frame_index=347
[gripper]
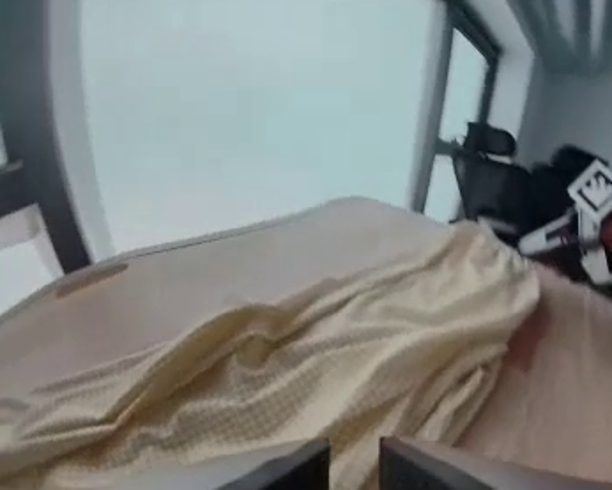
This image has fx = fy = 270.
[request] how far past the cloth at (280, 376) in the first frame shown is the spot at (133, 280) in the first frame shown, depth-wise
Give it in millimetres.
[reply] 163mm.
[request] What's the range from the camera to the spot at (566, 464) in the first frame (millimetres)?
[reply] 106mm.
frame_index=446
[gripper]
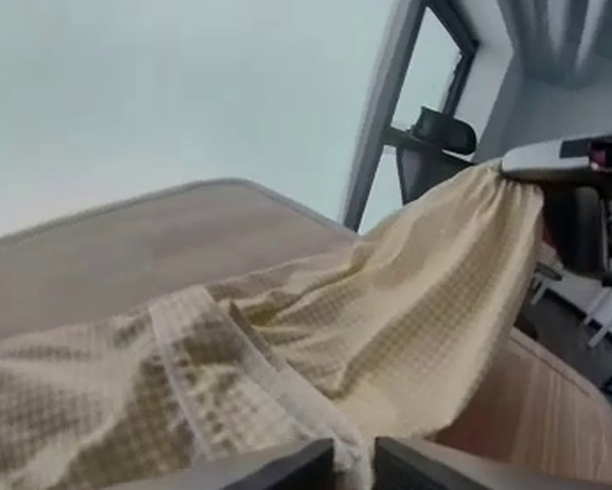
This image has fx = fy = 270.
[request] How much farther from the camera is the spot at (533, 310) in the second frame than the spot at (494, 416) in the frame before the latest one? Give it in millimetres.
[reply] 1710mm.
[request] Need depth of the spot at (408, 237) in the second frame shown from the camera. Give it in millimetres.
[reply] 225mm.
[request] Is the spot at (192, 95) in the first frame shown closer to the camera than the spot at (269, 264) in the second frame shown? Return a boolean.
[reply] False
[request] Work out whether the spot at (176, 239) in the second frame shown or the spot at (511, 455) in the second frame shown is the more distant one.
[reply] The spot at (176, 239) in the second frame shown.
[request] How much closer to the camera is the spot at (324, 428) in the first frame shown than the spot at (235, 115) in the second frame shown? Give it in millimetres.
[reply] 722mm.
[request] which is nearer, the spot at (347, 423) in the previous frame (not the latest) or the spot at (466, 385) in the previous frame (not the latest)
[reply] The spot at (347, 423) in the previous frame (not the latest).
